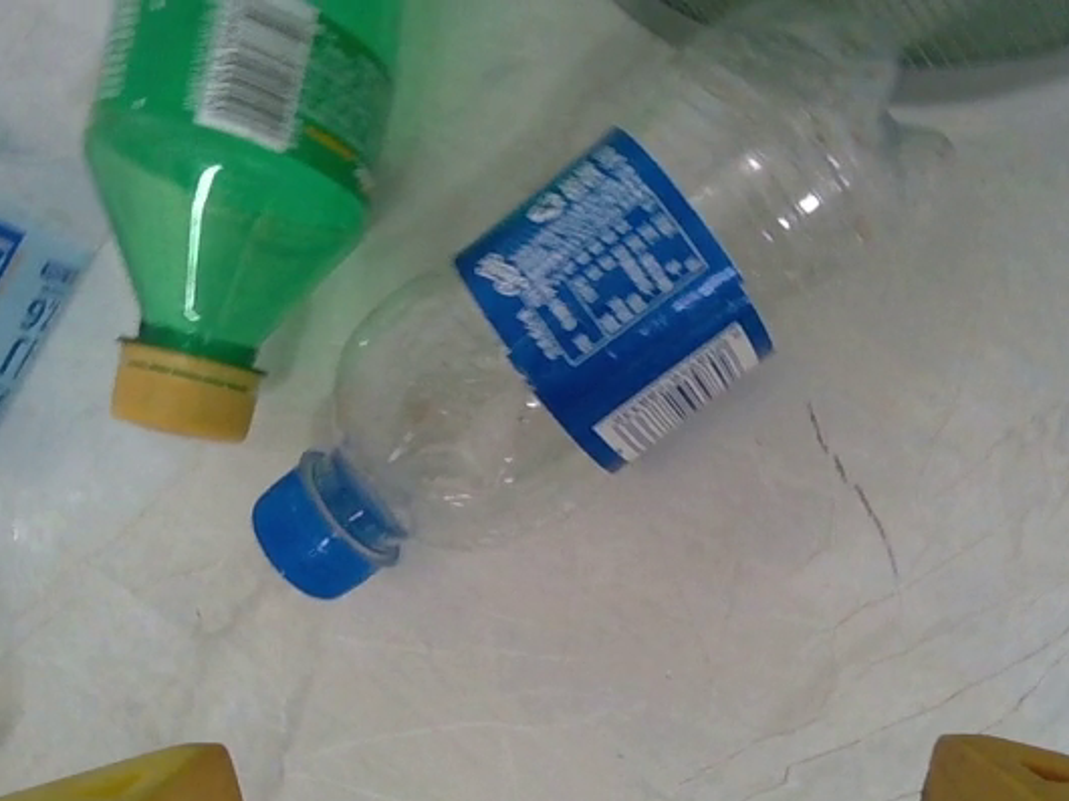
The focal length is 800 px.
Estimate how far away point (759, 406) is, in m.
0.192
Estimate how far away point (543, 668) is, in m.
0.198
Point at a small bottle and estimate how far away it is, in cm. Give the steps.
Position in the image: (529, 368)
Endpoints: (286, 576), (894, 67)
Span in the image = sqrt((894 - 286)^2 + (576 - 67)^2) = 793 px
Real span: about 15.3 cm
Depth = focal length * real span / span in the image = 800 * 15.3 / 793 = 15.4 cm
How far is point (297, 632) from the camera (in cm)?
21.0
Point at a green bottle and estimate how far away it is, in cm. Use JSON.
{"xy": [239, 122], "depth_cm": 15.7}
